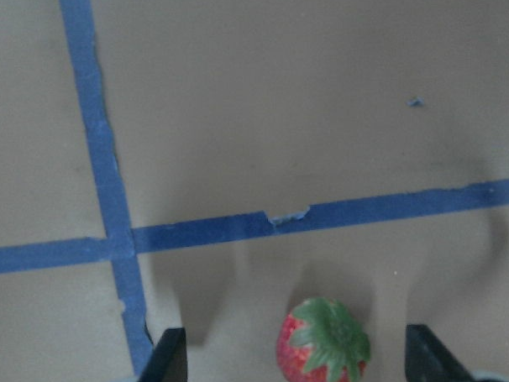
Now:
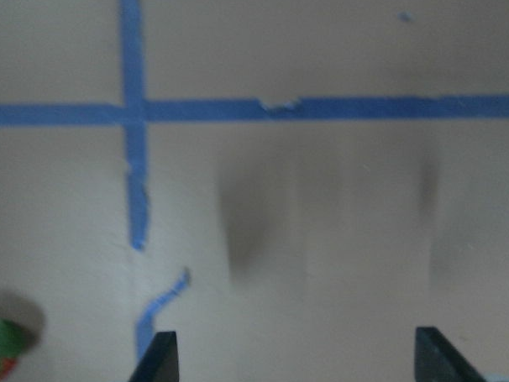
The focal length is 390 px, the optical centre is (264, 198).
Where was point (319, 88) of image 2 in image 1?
[331, 192]
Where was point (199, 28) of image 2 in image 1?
[185, 141]
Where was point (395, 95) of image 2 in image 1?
[417, 189]
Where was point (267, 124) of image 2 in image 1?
[276, 238]
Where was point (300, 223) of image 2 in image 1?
hidden
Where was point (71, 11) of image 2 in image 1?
[31, 138]
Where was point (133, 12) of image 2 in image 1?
[104, 131]
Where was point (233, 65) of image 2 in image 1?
[230, 177]
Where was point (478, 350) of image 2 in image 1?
out of view
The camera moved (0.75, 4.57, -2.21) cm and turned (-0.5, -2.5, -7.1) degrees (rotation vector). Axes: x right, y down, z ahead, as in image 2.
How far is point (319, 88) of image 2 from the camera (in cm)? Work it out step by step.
In image 1: (331, 192)
Lens distortion: small
Corrected for the turn = (331, 192) rotated by (0.5, 2.5, 7.1) degrees = (349, 198)
Parallax in y = 198 - 88 = 110 px
Pixels from centre = 198 - 198 = 0 px
Depth = (focal length * move down - pixels from centre * move ahead) / parallax = (390 * 4.57 - 0 * (-2.21)) / 110 = (1782.3 - 0) / 110 = 1782.3 / 110 = 16.2 cm
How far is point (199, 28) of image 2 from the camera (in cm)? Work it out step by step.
In image 1: (185, 141)
Lens distortion: small
Corrected for the turn = (185, 141) rotated by (0.5, 2.5, 7.1) degrees = (210, 130)
Parallax in y = 130 - 28 = 102 px
Pixels from centre = 130 - 198 = -68 px
Depth = (focal length * move down - pixels from centre * move ahead) / parallax = (390 * 4.57 - (-68) * (-2.21)) / 102 = (1782.3 - 150.28) / 102 = 1632.02 / 102 = 16.0 cm
